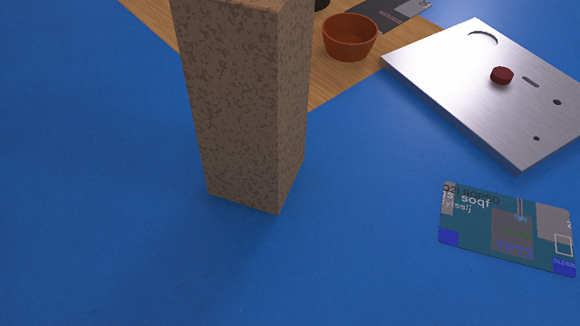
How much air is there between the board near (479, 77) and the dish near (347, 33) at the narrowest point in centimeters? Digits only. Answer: 1.2
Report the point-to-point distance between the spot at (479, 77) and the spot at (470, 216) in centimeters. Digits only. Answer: 14.8
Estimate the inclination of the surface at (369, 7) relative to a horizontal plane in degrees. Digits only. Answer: 0
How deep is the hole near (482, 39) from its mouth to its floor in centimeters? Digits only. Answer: 0.3
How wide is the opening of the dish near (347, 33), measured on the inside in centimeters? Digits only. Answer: 4.9
